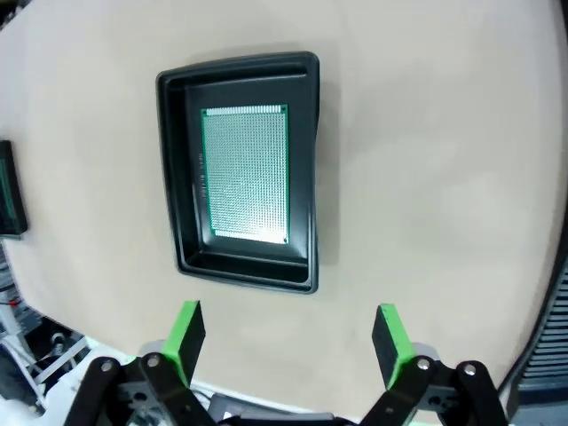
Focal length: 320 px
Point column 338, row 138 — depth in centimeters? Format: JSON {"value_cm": 24.0}
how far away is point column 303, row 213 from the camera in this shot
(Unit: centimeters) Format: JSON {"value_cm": 27.0}
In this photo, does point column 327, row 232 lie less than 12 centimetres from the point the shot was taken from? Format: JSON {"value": false}
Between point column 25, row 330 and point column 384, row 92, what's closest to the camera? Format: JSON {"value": "point column 384, row 92"}
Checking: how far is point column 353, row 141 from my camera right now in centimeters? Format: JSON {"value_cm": 23.7}
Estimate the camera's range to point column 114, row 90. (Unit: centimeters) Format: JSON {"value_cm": 29.1}
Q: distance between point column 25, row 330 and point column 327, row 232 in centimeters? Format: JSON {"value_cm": 186.4}
